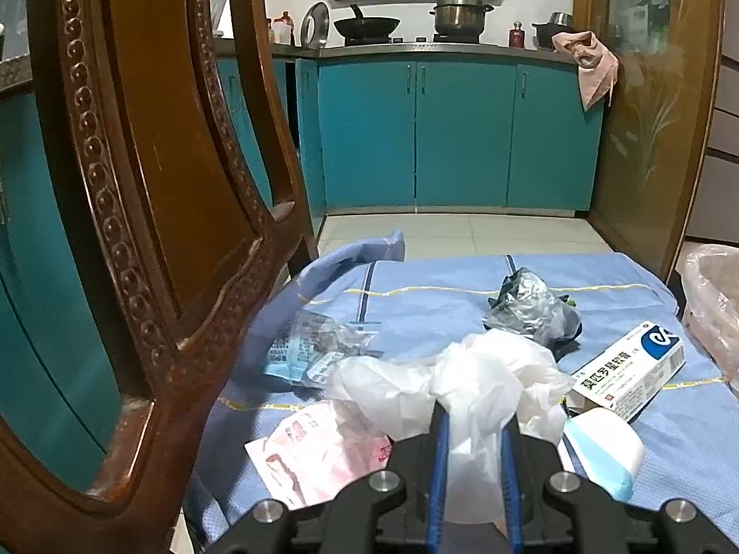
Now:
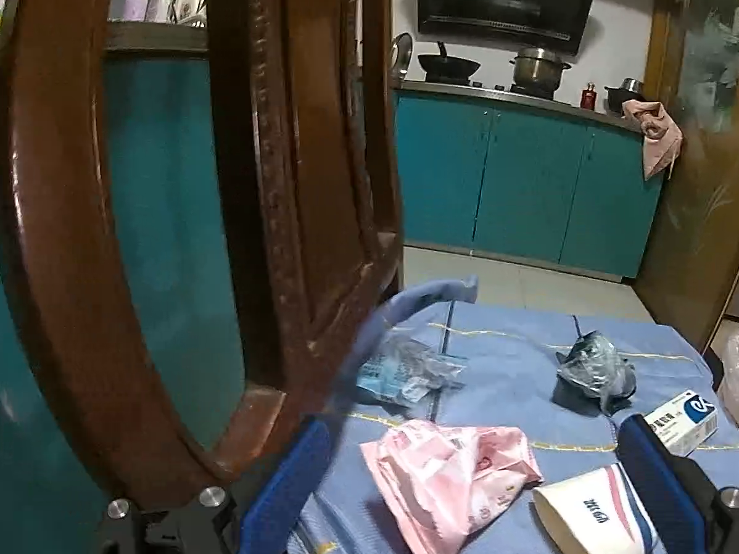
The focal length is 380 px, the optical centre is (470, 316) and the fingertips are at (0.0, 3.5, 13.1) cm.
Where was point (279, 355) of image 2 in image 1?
[140, 363]
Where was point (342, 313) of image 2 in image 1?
[223, 300]
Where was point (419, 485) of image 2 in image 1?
[308, 483]
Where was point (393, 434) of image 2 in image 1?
[287, 426]
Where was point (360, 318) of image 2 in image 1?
[255, 300]
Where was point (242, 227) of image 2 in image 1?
[80, 235]
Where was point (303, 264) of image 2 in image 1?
[159, 258]
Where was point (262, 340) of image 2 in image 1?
[125, 348]
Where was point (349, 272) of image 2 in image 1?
[231, 254]
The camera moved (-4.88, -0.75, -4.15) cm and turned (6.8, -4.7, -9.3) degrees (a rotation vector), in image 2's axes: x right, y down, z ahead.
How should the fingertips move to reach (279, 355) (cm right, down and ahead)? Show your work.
In image 1: (140, 363)
Lens distortion: too large to triangulate
Estimated depth ~ 18.0 cm
Right of the camera ~ -10.0 cm
Down from the camera ~ 2.1 cm
From the fingertips = (right, down, depth) - fingertips = (-10.0, 2.1, 18.0) - (0.0, 3.5, 13.1) = (-10.0, -1.4, 4.9) cm
Would closing now pinch that exact spot? no
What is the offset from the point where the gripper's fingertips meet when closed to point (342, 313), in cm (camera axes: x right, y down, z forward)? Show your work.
In image 1: (223, 300)
Lens distortion: too large to triangulate
Estimated depth ~ 26.6 cm
Right of the camera ~ -9.3 cm
Down from the camera ~ -0.2 cm
From the fingertips = (right, down, depth) - fingertips = (-9.3, -0.2, 26.6) - (0.0, 3.5, 13.1) = (-9.3, -3.7, 13.5) cm
Would closing now pinch that exact spot? no
